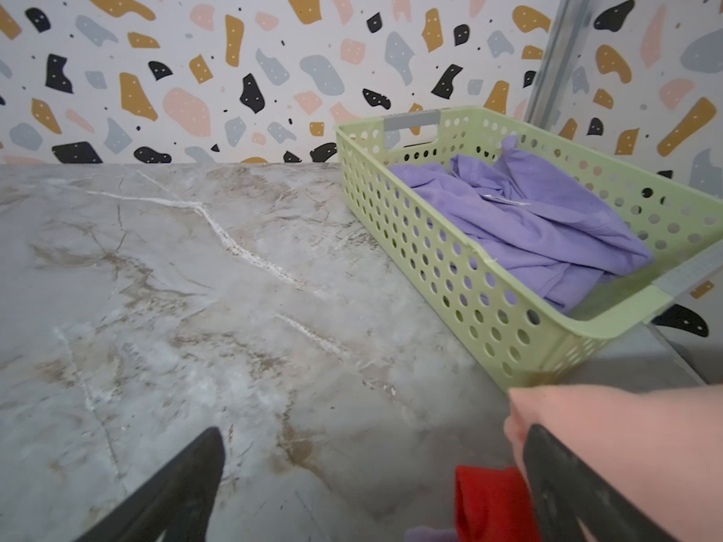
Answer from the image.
[request] Nearer to camera: the surface at (37, 448), or the surface at (381, 63)? Tell me briefly.
[reply] The surface at (37, 448).
[request] Quick check: how far is the surface at (381, 63) from the surface at (86, 434)? Tell me briefly.
[reply] Around 44.8 centimeters, point to point.
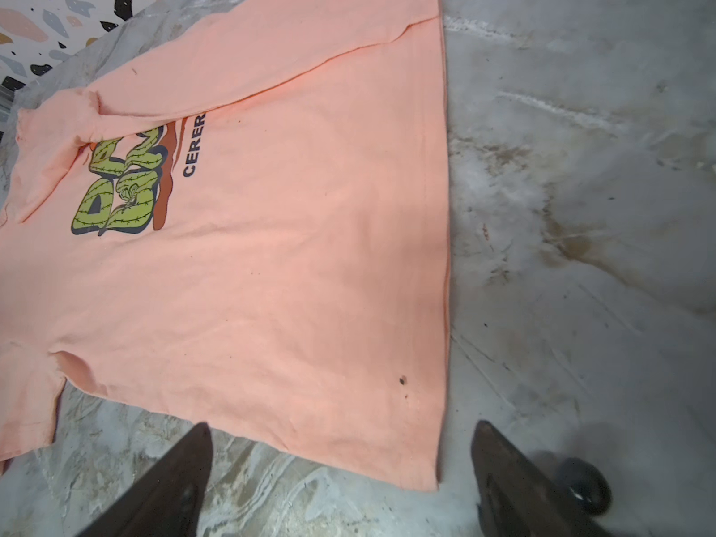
[request] Nearer to camera: the surface at (649, 452), or the surface at (182, 137)? Tell me briefly.
[reply] The surface at (649, 452).
[request] Quick check: how far is the surface at (351, 193) from the surface at (162, 181)? Tell me briefly.
[reply] Around 21.7 centimeters, point to point.
